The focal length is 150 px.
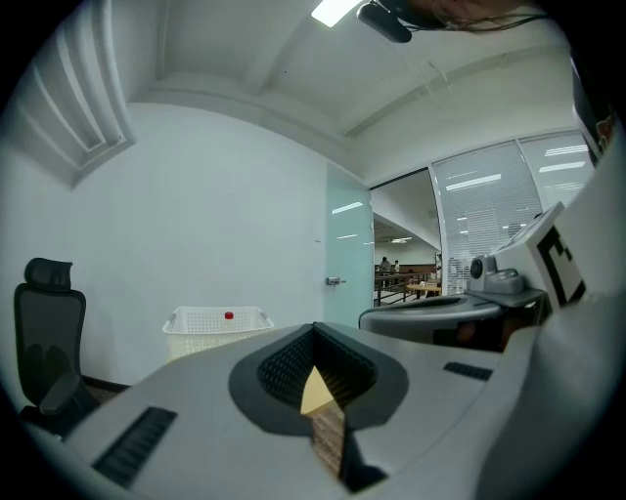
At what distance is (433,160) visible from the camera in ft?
4.500

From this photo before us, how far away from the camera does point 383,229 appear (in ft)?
14.239

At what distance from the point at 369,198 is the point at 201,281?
7.556 ft

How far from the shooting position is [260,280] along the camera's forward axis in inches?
46.12

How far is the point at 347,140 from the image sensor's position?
2315mm

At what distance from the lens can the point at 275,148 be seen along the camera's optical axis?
131.3cm

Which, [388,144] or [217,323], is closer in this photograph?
[217,323]

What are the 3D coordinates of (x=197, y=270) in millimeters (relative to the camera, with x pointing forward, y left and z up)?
(888, 819, -146)

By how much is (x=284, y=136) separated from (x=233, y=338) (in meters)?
1.861

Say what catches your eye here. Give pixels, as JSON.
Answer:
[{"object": "red cap", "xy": [228, 315]}]

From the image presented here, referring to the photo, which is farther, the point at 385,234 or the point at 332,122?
the point at 385,234

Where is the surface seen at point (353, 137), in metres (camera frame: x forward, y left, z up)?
(2.382, -0.784, 2.185)

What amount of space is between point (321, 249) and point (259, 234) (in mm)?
674

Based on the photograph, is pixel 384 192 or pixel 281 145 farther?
pixel 384 192

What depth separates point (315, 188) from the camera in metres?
1.594

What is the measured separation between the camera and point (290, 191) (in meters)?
1.400

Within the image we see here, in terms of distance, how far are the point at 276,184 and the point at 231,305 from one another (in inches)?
44.36

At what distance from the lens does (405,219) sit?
3.568m
